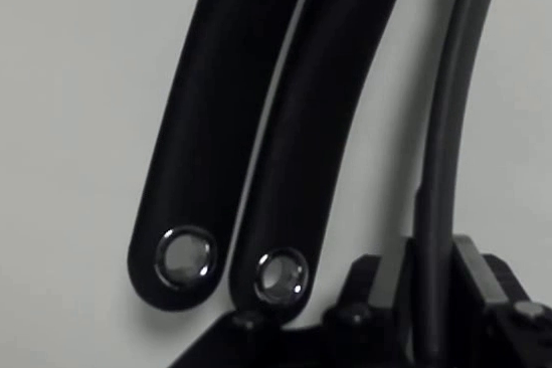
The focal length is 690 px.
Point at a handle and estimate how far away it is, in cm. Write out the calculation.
Location: (180, 242)
Endpoints: (180, 56), (269, 81)
Size in pixels = √((269 - 180)² + (81 - 56)²) = 92 px
Real size ≈ 2.2 cm
Distance = focal length × real size / size in pixels = 690 × 2.2 / 92 = 16.5 cm
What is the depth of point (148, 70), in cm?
20.4
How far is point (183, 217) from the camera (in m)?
0.160
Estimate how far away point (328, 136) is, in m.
0.172
